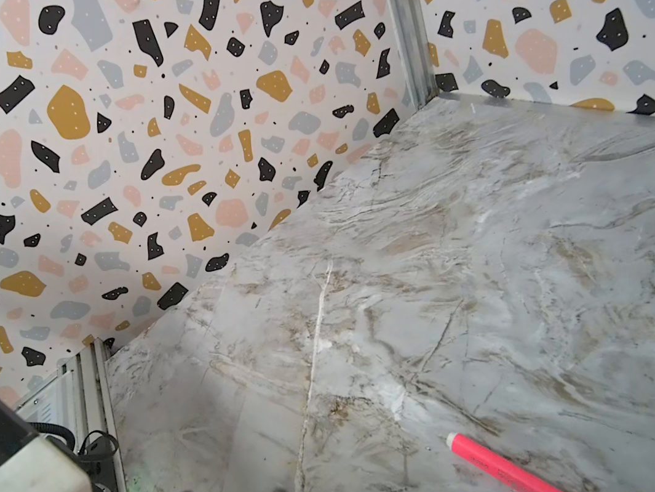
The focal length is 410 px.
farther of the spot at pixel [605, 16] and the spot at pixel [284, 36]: The spot at pixel [284, 36].
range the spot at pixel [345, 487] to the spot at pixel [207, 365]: 9.4 inches.
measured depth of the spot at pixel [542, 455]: 13.7 inches.
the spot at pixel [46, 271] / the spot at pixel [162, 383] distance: 10.3 inches.
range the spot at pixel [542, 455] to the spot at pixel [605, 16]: 18.9 inches.
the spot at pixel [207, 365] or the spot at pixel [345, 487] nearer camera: The spot at pixel [345, 487].
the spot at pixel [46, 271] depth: 22.5 inches.
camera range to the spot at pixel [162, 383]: 20.6 inches.
